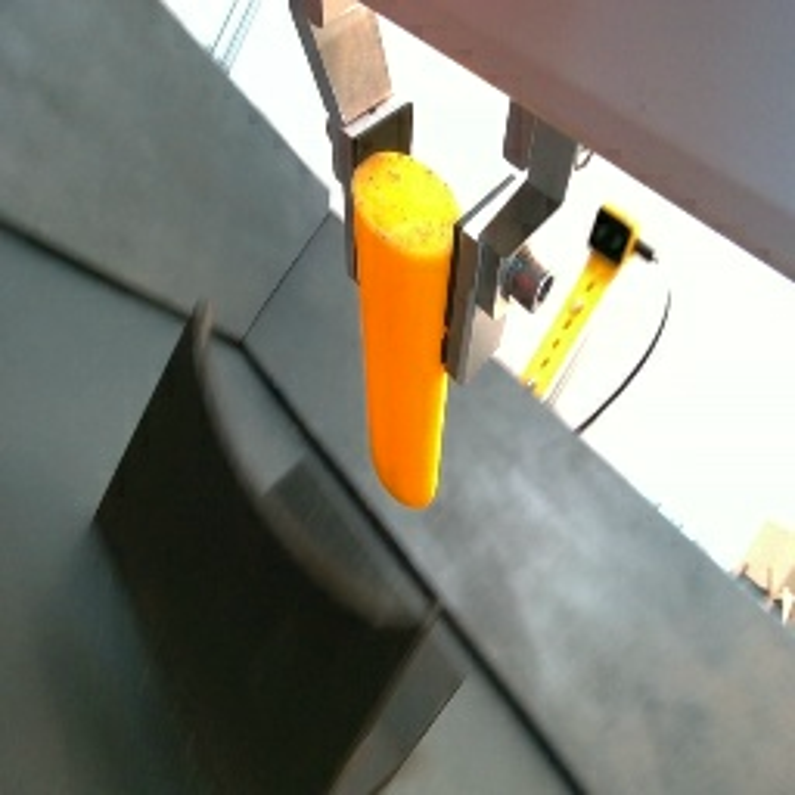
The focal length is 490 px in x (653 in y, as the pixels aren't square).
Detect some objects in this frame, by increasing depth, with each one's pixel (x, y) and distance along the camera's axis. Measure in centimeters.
1. black curved plastic part: [277, 675]; 13.8 cm
2. yellow metal post: [616, 237]; 49.7 cm

